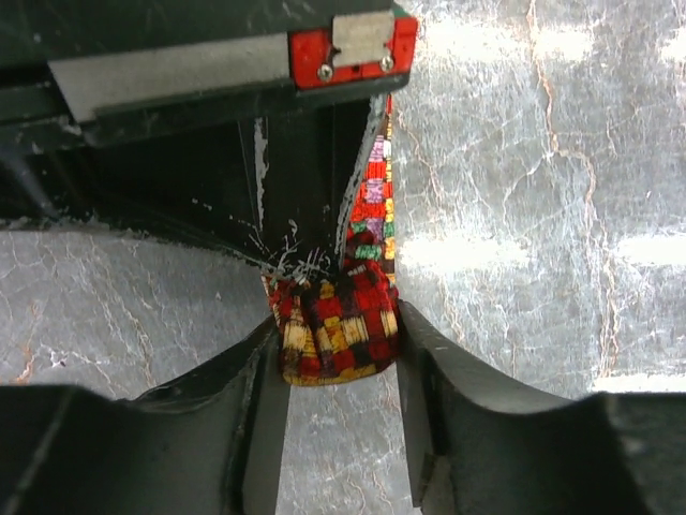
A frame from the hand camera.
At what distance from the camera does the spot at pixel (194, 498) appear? About 61 mm.
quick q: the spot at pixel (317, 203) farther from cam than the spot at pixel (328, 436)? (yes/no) No.
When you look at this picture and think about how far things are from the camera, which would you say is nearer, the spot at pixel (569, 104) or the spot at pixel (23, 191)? The spot at pixel (23, 191).
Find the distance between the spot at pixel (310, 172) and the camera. About 102 mm.
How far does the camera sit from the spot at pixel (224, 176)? About 95 mm.
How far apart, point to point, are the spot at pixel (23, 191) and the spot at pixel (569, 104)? About 156 mm.
